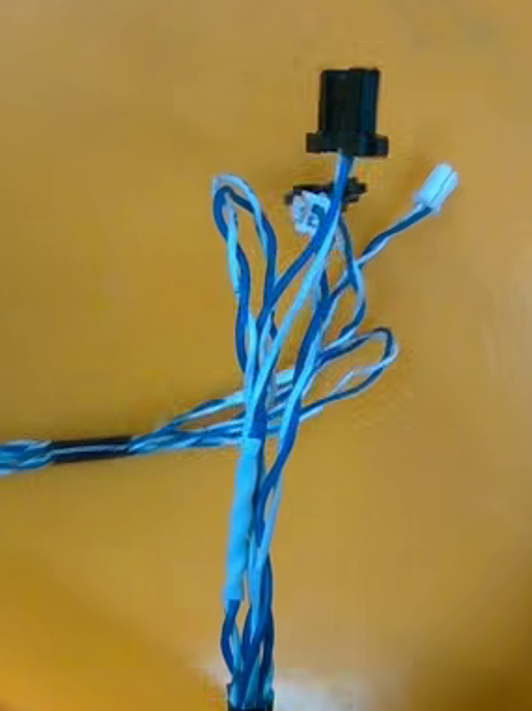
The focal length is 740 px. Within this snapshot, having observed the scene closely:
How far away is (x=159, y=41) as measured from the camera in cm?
14.8

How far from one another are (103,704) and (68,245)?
0.125 meters

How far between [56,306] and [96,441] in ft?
0.106

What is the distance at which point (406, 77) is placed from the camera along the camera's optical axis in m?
0.150

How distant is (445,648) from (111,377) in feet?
0.363

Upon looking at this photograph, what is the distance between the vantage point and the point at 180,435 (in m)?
0.170

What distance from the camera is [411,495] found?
175 millimetres

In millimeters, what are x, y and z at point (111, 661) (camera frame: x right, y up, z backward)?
(-42, -82, -190)

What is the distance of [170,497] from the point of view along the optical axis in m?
0.175

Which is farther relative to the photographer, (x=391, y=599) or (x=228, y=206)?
(x=391, y=599)

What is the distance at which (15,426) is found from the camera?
0.171 m

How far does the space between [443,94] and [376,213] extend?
26 mm

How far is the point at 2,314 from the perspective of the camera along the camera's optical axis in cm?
16.3

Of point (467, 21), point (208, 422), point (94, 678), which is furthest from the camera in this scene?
point (94, 678)

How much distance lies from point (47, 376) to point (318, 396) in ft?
0.202

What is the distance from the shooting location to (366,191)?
15.6 centimetres

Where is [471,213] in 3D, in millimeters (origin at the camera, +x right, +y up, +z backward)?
(42, 29, -157)

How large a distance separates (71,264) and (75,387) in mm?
28

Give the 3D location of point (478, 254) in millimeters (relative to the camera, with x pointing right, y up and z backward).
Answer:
(45, 21, -159)

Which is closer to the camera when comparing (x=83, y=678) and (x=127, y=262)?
(x=127, y=262)

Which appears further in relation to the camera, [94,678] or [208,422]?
[94,678]

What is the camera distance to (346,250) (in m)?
0.155

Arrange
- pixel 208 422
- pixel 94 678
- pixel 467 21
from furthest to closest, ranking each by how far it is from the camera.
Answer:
1. pixel 94 678
2. pixel 208 422
3. pixel 467 21
